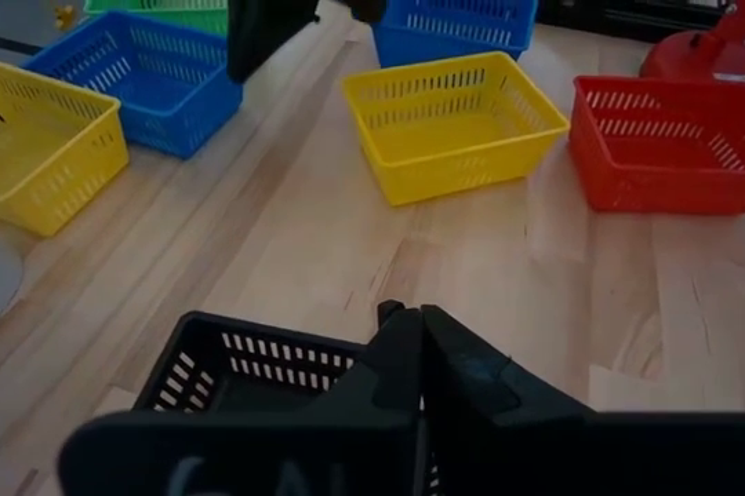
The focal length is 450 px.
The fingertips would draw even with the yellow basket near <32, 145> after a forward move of 29.5 cm.
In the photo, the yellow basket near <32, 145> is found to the left of the gripper.
